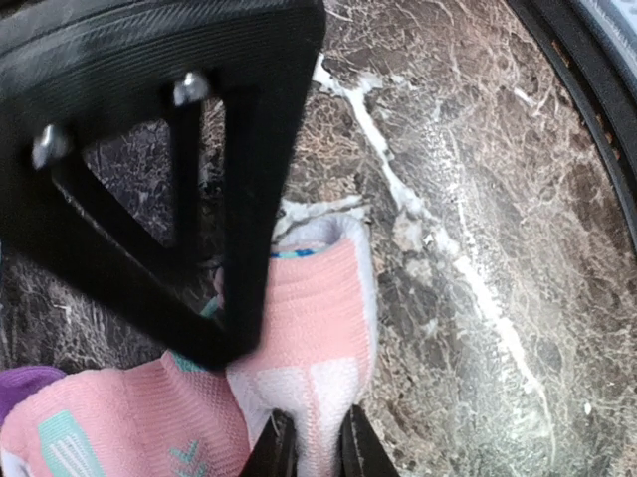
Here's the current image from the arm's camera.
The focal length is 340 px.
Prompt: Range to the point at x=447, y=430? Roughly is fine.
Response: It's about 10 cm away.

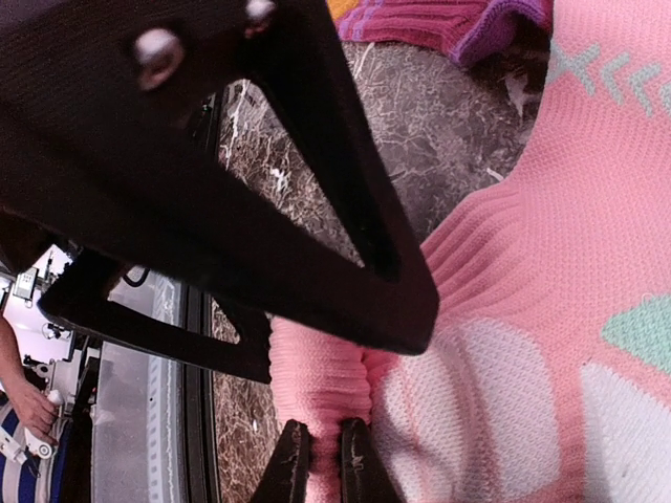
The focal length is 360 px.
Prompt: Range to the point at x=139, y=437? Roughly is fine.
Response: It's about 26 cm away.

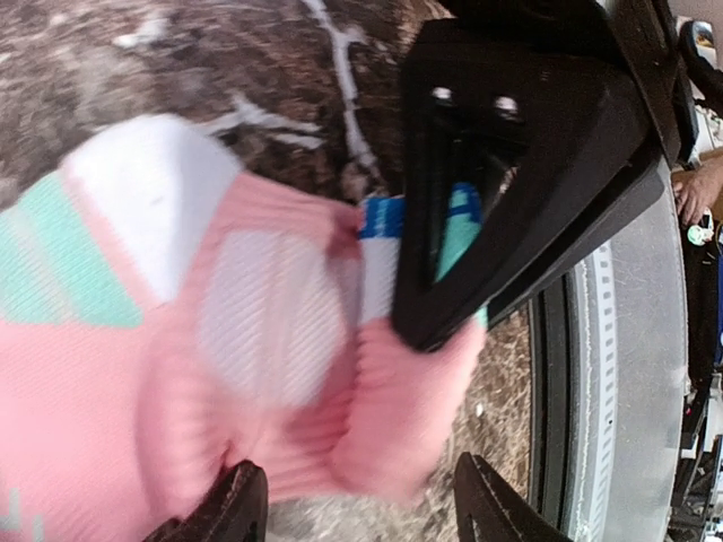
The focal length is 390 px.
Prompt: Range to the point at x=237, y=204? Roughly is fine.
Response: It's about 9 cm away.

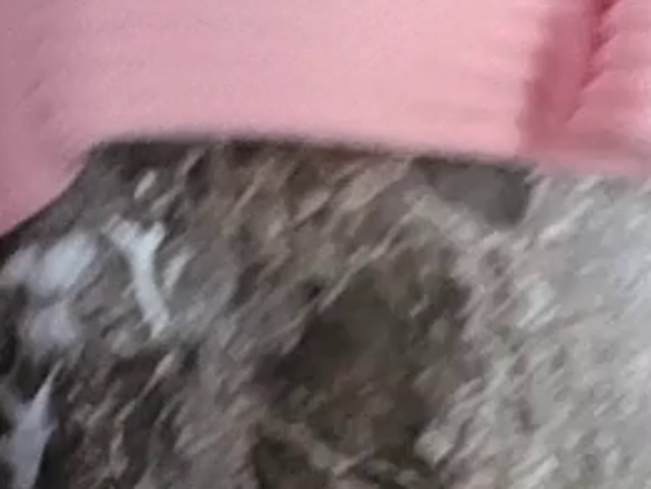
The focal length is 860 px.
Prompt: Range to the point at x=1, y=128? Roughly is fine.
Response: It's about 12 cm away.

